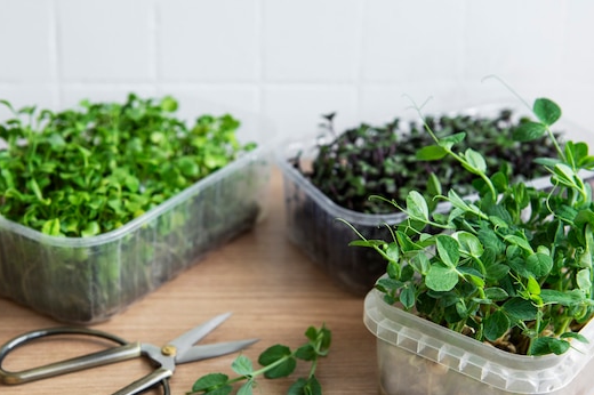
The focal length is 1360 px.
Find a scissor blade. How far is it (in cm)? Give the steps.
Pixel: (213, 351)
Edge pixels: (176, 360), (257, 340)
Span in the image = √((257 − 176)² + (360 − 340)²) = 83 px
Real span ≈ 4.1 cm
Depth = focal length × real span ÷ span in the image = 1360 × 4.1 ÷ 83 = 67.2 cm
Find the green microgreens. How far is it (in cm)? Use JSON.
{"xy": [91, 162], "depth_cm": 71.7}
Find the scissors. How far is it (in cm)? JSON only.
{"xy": [127, 393], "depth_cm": 63.4}
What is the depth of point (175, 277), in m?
0.75
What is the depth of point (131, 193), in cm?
71.0
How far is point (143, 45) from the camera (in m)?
0.87
